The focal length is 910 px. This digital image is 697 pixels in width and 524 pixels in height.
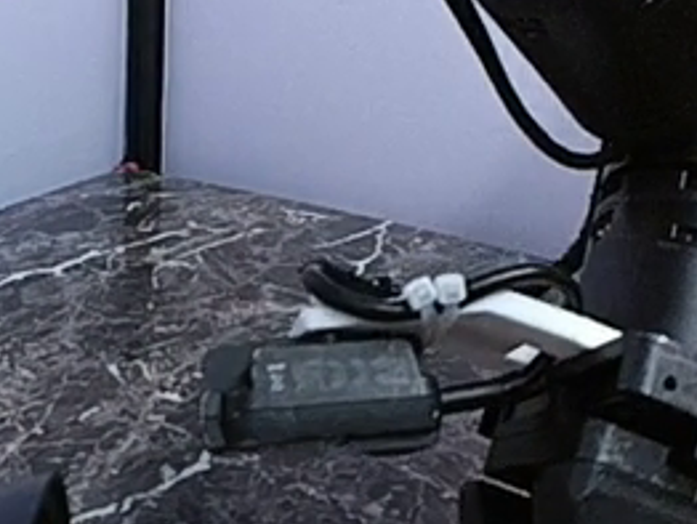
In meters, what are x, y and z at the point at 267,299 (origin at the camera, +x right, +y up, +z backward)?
(-0.056, -0.026, -0.624)

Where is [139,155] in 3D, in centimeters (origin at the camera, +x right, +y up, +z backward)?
(-22.7, 11.9, -98.8)

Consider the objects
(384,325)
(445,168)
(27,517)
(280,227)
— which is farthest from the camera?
(445,168)

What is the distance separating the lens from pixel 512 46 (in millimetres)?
812

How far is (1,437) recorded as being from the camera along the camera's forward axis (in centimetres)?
41.7

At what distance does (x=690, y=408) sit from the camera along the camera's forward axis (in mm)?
175

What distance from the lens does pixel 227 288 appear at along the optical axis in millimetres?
630

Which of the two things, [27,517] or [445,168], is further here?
[445,168]

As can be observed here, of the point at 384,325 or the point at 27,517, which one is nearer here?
the point at 27,517

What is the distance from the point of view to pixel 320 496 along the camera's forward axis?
1.321 feet

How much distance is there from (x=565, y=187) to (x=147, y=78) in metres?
0.45

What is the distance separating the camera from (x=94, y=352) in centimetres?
51.7

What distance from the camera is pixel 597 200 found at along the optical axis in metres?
0.25

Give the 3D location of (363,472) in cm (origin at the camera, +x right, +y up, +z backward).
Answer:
(0.8, -9.9, -42.9)

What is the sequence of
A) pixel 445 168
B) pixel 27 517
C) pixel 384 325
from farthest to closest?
pixel 445 168 → pixel 384 325 → pixel 27 517

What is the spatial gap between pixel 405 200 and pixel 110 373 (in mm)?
466

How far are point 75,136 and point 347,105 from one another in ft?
0.90

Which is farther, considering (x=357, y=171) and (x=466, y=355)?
(x=357, y=171)

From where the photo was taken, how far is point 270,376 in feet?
0.64

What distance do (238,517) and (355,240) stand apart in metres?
0.41

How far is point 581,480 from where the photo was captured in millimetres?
176

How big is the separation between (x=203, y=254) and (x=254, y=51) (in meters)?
0.31

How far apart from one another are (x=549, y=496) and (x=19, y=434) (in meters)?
0.31
